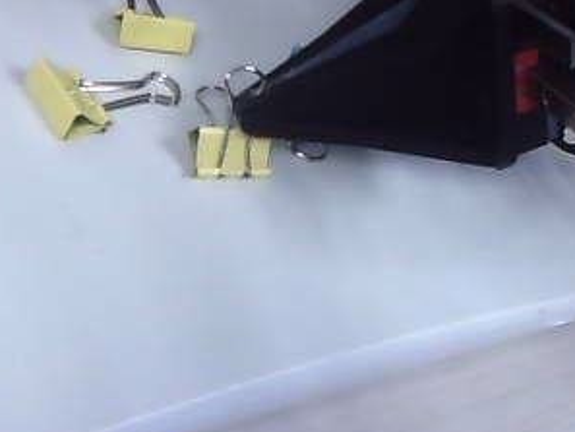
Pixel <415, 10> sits ten inches from the camera.
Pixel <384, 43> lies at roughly ten inches from the camera.
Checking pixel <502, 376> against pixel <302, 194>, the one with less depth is pixel <302, 194>.
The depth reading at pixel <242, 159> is eleven inches.
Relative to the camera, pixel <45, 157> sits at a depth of ten inches.
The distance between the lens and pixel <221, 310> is ten inches.
